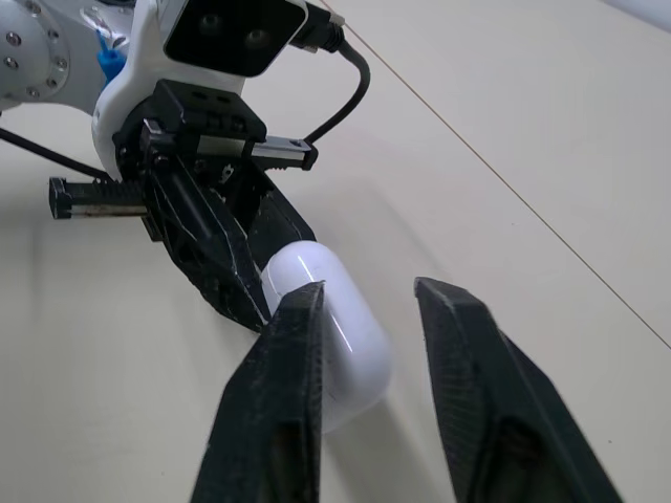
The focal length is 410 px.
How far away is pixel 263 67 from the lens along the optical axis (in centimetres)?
15.9

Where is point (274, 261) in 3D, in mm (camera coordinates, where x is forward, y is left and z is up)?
(117, 18, -2)

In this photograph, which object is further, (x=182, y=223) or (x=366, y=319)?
(x=182, y=223)

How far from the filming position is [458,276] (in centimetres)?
26.8

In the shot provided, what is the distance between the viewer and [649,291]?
0.27m

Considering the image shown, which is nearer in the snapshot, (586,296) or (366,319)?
(366,319)

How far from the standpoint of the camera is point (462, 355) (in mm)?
69

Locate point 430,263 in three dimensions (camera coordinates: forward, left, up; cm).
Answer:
(27.5, -6.2, -0.6)

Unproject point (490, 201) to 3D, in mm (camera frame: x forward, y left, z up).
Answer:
(318, -119, 41)

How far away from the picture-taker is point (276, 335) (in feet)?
0.24

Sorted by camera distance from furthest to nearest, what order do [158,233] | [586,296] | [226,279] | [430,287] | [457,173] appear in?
[457,173]
[586,296]
[158,233]
[226,279]
[430,287]

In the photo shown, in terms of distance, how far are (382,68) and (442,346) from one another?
17.35 inches

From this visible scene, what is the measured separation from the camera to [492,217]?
30.7 centimetres

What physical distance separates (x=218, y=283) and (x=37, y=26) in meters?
0.16

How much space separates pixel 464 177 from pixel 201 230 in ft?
0.86

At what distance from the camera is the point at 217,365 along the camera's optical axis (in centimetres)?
22.0

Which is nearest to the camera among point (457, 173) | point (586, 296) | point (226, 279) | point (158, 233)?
point (226, 279)

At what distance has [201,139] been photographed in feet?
0.49

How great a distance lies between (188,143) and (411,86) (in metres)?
0.34

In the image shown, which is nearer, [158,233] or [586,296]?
[158,233]

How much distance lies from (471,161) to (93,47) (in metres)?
0.28

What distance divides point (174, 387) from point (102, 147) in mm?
122

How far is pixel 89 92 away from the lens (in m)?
0.20
